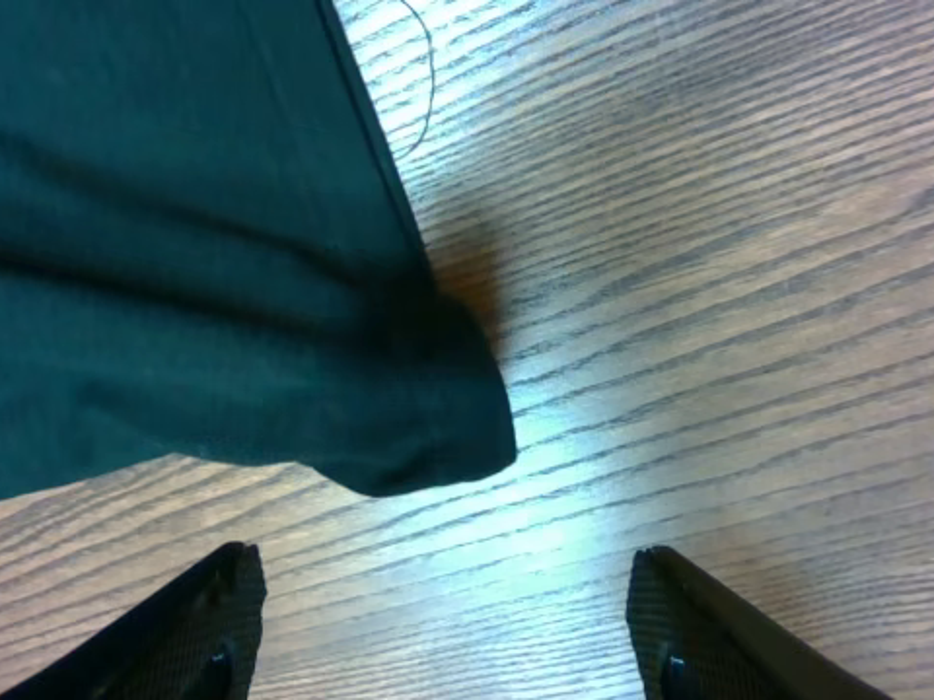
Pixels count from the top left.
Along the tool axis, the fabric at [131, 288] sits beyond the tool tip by 9.2 cm.
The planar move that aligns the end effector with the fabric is 8.7 cm left and 1.4 cm up.
